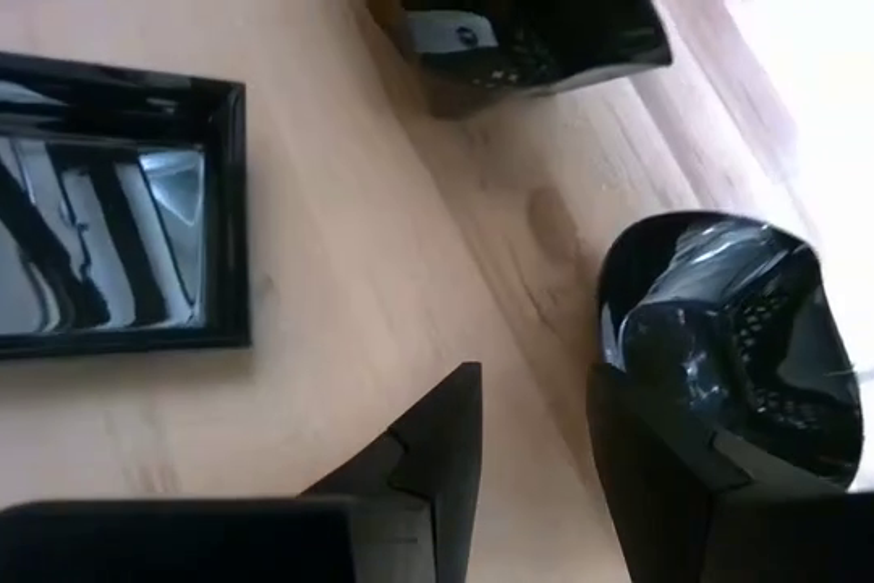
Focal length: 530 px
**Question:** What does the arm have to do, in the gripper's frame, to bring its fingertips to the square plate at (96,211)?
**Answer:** Using the gripper's own axes, the move from the fingertips to the square plate at (96,211) is 91 mm left, 34 mm up and 9 mm forward.

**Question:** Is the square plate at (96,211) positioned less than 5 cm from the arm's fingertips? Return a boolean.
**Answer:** False

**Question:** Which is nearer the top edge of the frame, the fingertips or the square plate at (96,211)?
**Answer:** The square plate at (96,211) is nearer the top of the frame than the fingertips.

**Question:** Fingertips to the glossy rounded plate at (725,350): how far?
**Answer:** The fingertips are 80 mm from the glossy rounded plate at (725,350).

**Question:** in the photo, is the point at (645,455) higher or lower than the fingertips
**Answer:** The point at (645,455) is lower in the photo.

